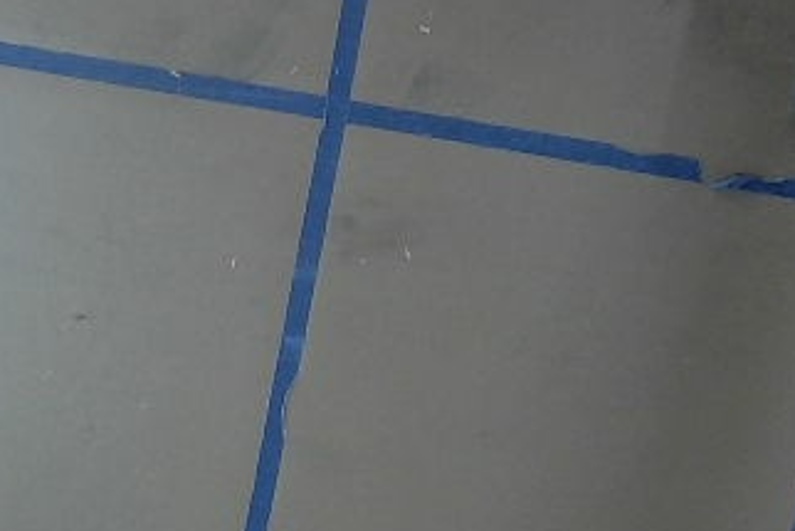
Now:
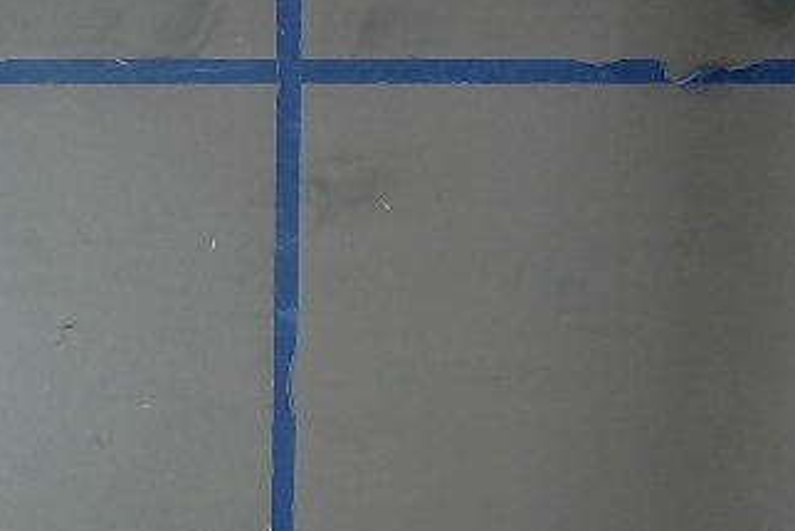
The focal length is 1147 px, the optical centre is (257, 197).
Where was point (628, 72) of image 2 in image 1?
[665, 166]
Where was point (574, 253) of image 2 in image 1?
[580, 330]
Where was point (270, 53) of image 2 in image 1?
[321, 89]
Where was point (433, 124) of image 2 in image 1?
[466, 184]
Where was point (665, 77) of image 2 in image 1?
[700, 177]
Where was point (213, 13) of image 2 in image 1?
[272, 42]
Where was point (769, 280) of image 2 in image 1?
[764, 388]
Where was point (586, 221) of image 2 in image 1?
[598, 301]
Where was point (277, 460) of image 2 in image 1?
[259, 478]
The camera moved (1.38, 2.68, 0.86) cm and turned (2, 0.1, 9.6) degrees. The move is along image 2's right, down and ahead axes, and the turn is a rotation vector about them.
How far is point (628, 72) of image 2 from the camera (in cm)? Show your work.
Same point in image 1: (665, 166)
Lens distortion: small
Without the rotation = (665, 166) rotated by (-2, -0.1, -9.6) degrees = (655, 139)
Shift in y = 139 − 72 = 67 px
Pixels from centre = 139 − 197 = -58 px
Depth = (focal length × move down − pixels from centre × move ahead) / shift = (1147 × 2.68 − (-58) × 0.86) / 67 = (3073.96 − (-49.88)) / 67 = 3123.84 / 67 = 46.6 cm
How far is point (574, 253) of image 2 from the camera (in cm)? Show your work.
Same point in image 1: (580, 330)
Lens distortion: small
Without the rotation = (580, 330) rotated by (-2, -0.1, -9.6) degrees = (600, 315)
Shift in y = 315 − 253 = 62 px
Pixels from centre = 315 − 197 = 118 px
Depth = (focal length × move down − pixels from centre × move ahead) / shift = (1147 × 2.68 − 118 × 0.86) / 62 = (3073.96 − 101.48) / 62 = 2972.48 / 62 = 47.9 cm
